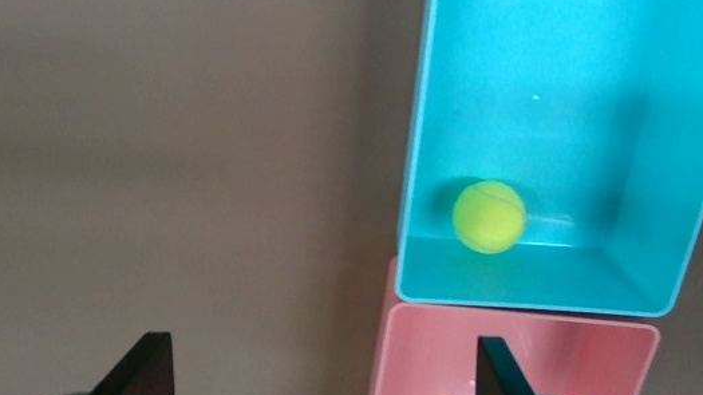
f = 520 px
[request] Gripper needs to go left or right to reach the blue bin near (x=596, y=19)?
[reply] Right
[request] Gripper needs to go left or right to reach the fuzzy yellow-green tennis ball?
[reply] Right
[request] Compute the up-down displacement of the blue bin from the gripper's pointing axis in the gripper's own frame.
[reply] Up by 14.9 cm
[request] What is the forward (approach-axis) distance from the jaw tips to the blue bin?
[reply] 31.3 cm
